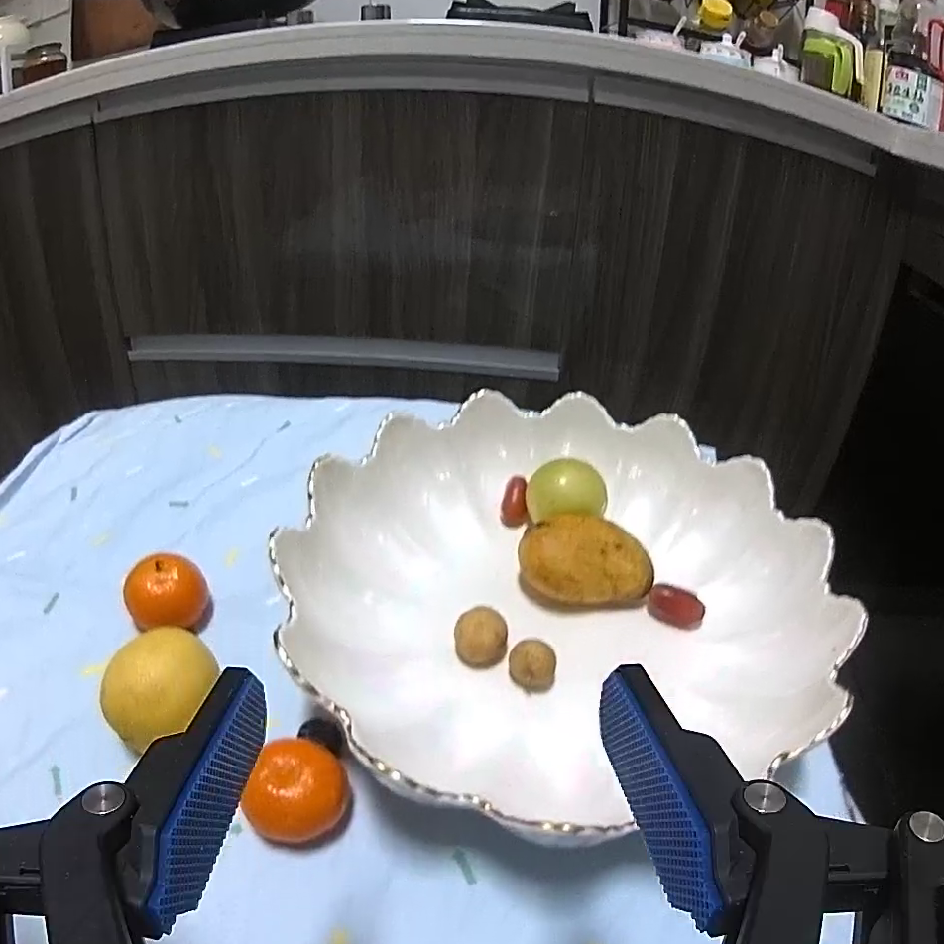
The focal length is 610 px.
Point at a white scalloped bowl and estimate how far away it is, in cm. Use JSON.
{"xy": [384, 545], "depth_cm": 34.3}
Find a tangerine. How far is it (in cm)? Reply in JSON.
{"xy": [166, 592], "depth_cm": 29.8}
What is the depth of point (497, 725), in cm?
26.9
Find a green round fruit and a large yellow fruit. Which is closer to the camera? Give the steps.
Green round fruit: at (564, 488), depth ≈ 34.7 cm
Large yellow fruit: at (158, 686), depth ≈ 23.4 cm
Comparison: 23.4 < 34.7
Closer to the camera: large yellow fruit
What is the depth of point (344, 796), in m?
0.226
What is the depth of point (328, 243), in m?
0.662
